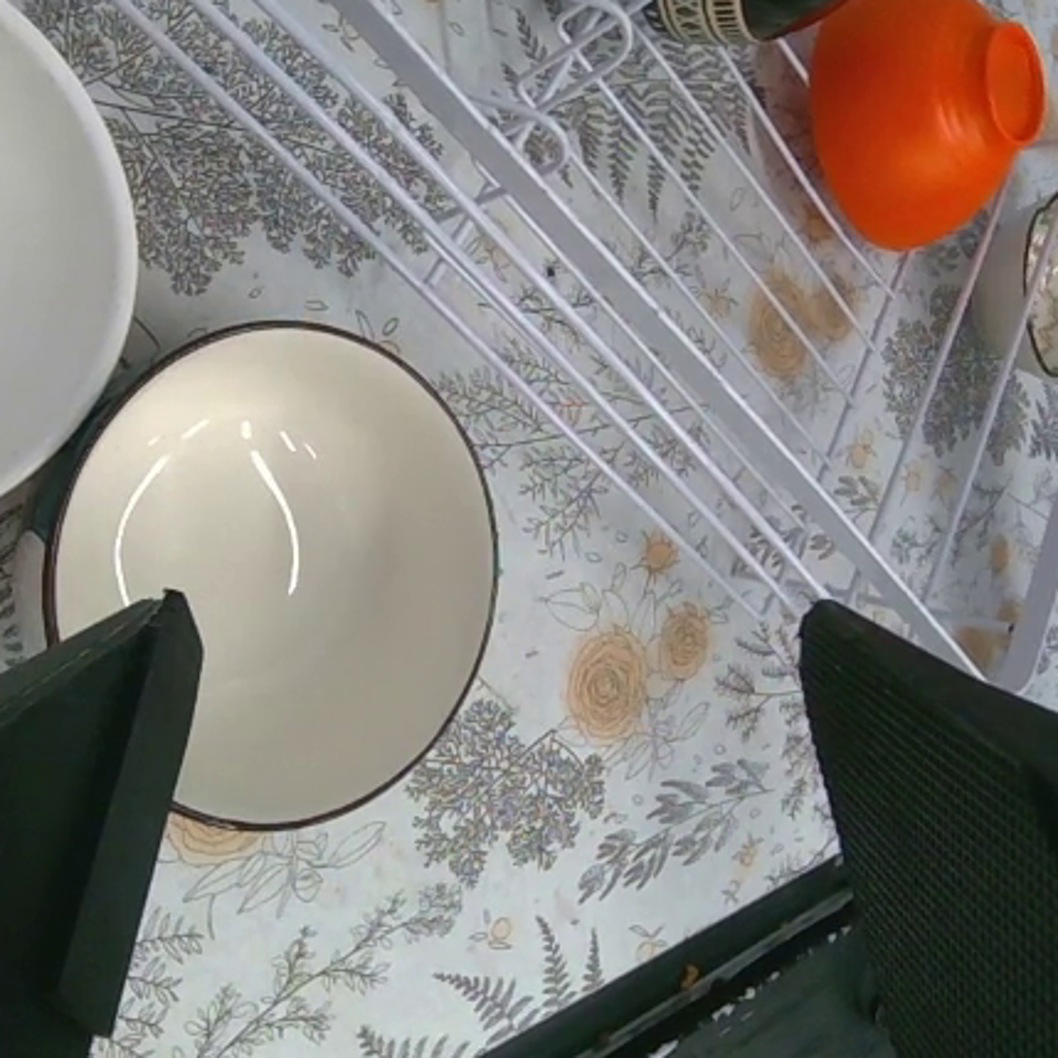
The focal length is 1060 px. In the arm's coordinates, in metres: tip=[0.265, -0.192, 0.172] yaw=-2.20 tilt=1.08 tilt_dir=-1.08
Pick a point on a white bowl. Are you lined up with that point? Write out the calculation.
White bowl: pixel (272, 492)
Where the gripper would land if it went straight down: (113, 569)
Gap right in the picture: about 0.044 m
Gap up in the picture: about 0.021 m
Picture right, in the arm's axes = (cos(yaw), sin(yaw)) = (cos(-2.20), sin(-2.20)) = (-0.589, -0.808)
Picture up, in the arm's axes = (-sin(yaw), cos(yaw)) = (0.808, -0.589)
Move = gap right * picture right + gap up * picture up = 0.044 * (-0.589, -0.808) + 0.021 * (0.808, -0.589) = (-0.009, -0.048) m
Goal = tip + move = (0.265, -0.192) + (-0.009, -0.048) = (0.256, -0.240) m
Distance to move = sqrt((-0.009)^2 + (-0.048)^2) = 0.049 m
Lined up (within 0.02 m)? 0.049 >= 0.02, so no
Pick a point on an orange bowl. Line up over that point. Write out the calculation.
Orange bowl: pixel (926, 70)
Where the gripper would land if it went straight down: (113, 569)
Gap right in the picture: about 0.278 m
Gap up in the picture: about 0.184 m
Picture right, in the arm's axes = (cos(yaw), sin(yaw)) = (cos(-2.20), sin(-2.20)) = (-0.589, -0.808)
Picture up, in the arm's axes = (-sin(yaw), cos(yaw)) = (0.808, -0.589)
Move = gap right * picture right + gap up * picture up = 0.278 * (-0.589, -0.808) + 0.184 * (0.808, -0.589) = (-0.015, -0.333) m
Goal = tip + move = (0.265, -0.192) + (-0.015, -0.333) = (0.250, -0.525) m
Distance to move = sqrt((-0.015)^2 + (-0.333)^2) = 0.333 m
Lined up to begin with (within 0.02 m)? 0.333 >= 0.02, so no
